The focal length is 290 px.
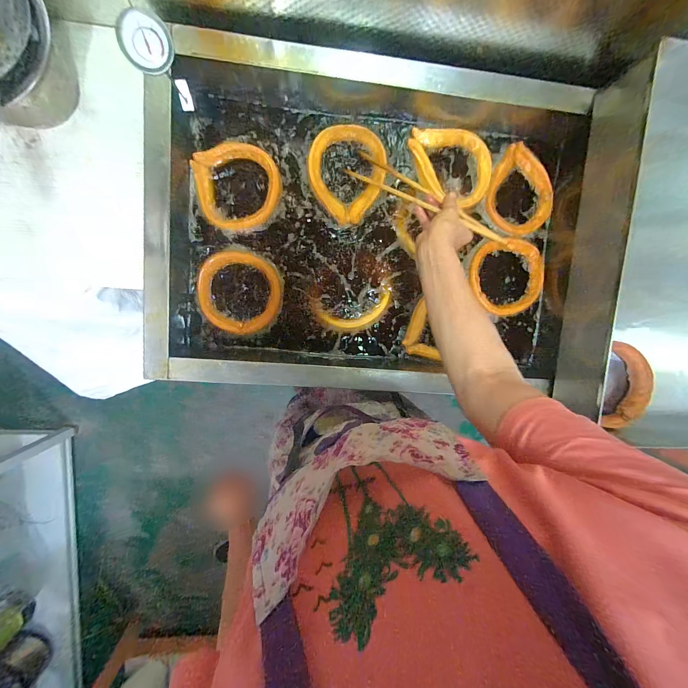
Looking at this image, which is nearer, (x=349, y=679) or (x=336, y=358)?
(x=349, y=679)

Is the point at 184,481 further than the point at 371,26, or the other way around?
the point at 184,481

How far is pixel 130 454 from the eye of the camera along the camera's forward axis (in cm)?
130.8

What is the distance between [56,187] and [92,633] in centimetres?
218.5

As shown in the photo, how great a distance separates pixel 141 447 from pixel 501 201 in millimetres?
1586

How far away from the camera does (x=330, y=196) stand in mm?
595

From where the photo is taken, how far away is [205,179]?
0.564 metres

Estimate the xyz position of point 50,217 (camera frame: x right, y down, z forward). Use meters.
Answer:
(-0.549, -0.236, 0.549)

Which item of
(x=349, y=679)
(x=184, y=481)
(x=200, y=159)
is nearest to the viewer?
(x=349, y=679)

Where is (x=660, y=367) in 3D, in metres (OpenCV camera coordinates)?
(1.249, 0.094, 1.156)

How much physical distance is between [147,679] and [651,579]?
189.6 centimetres

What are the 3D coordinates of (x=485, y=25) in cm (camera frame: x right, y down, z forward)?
(22.5, -50.6, 46.7)

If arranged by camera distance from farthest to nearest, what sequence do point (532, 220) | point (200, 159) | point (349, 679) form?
point (532, 220) → point (200, 159) → point (349, 679)

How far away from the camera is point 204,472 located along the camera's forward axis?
142.0 centimetres

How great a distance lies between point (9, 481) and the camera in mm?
1298

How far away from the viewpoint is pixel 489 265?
634 millimetres

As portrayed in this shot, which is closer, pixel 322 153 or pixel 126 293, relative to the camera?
pixel 322 153

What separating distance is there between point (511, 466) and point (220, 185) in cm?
64.7

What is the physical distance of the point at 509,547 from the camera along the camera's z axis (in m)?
0.184

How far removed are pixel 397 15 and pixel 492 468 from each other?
0.663 meters

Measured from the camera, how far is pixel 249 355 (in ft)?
2.017

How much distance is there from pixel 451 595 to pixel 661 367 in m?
1.544

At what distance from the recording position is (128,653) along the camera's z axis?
1.250m
